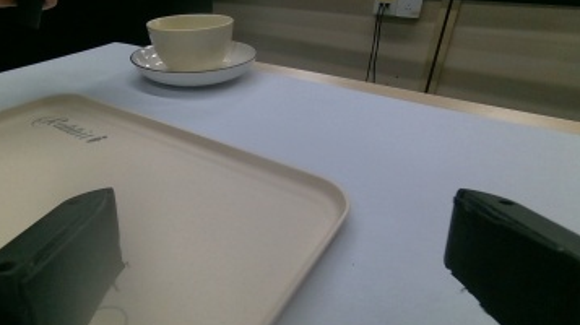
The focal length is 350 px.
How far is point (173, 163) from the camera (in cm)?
31.1
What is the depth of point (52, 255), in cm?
6.4
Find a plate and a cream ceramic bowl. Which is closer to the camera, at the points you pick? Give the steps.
Plate: pixel (246, 57), depth ~ 51.3 cm
Cream ceramic bowl: pixel (190, 38), depth ~ 44.7 cm
Depths: 44.7 < 51.3
Closer to the camera: cream ceramic bowl
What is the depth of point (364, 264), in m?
0.218
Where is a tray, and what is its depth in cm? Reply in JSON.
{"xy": [231, 218], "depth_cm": 25.0}
